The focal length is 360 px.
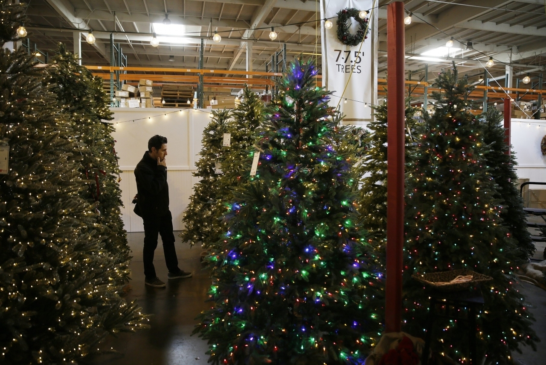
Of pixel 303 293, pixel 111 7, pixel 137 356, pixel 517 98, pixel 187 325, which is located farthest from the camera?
pixel 517 98

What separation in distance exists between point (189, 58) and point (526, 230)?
1272cm

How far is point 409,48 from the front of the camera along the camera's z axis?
39.3ft

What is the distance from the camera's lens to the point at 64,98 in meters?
3.52

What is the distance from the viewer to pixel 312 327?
1900 mm

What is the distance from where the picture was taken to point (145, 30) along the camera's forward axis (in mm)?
10695

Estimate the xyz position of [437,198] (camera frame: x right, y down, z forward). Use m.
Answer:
(1.06, 0.11, 2.29)

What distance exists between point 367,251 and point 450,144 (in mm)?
941

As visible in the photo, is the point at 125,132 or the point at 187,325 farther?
the point at 125,132

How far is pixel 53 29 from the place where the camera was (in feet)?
25.8

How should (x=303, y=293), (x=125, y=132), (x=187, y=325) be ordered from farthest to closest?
(x=125, y=132) > (x=187, y=325) > (x=303, y=293)

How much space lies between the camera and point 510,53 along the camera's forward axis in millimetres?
12008

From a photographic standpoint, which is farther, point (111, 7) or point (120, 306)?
point (111, 7)

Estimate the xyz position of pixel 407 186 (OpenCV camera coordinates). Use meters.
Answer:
(0.93, 0.03, 2.47)

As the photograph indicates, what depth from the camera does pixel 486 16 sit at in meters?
9.39

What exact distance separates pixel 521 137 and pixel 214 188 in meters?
9.82

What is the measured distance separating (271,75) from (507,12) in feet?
20.3

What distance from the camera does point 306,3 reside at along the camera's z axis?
8.45 m

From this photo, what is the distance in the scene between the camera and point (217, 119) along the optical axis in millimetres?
5738

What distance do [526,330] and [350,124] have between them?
2.31m

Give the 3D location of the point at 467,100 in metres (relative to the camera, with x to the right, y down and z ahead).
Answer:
(1.35, -0.57, 2.46)

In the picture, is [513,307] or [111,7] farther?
[111,7]

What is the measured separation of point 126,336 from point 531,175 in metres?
11.9
